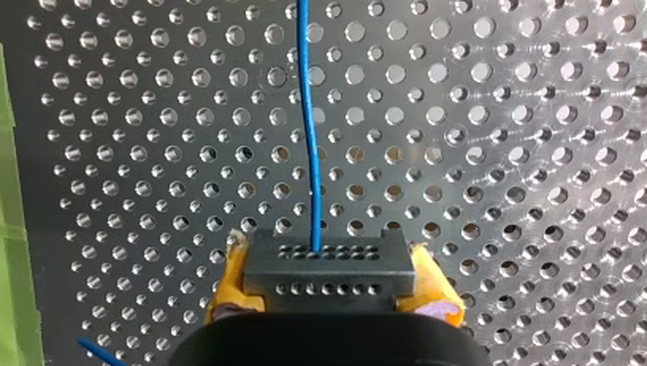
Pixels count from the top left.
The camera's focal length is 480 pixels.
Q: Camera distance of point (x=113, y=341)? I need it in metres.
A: Approximately 0.300 metres.
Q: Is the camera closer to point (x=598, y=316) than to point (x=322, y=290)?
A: no
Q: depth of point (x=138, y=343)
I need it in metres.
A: Roughly 0.298 metres from the viewpoint.
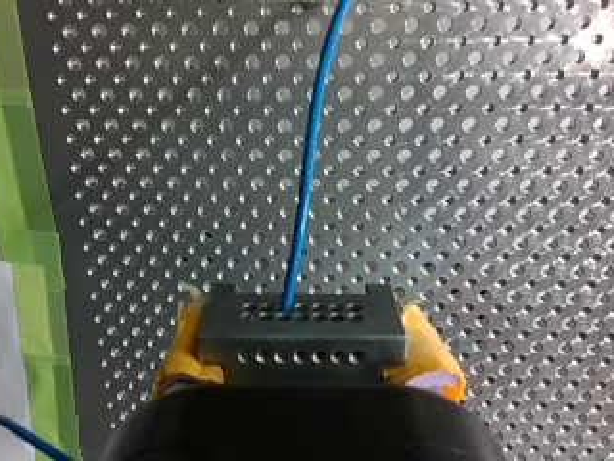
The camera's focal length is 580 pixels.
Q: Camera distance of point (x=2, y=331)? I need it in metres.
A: Approximately 0.462 metres.
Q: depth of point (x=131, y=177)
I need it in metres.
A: Roughly 0.408 metres from the viewpoint.
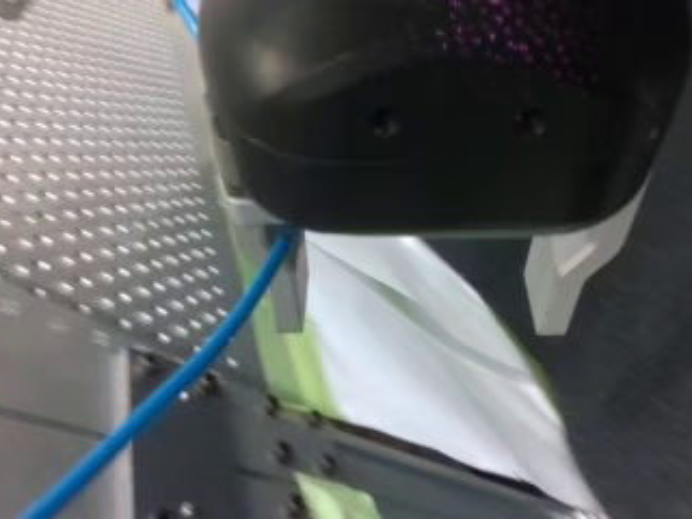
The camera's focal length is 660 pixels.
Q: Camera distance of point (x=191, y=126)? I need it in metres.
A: Approximately 0.571 metres.
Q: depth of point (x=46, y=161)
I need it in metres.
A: Roughly 0.381 metres from the viewpoint.
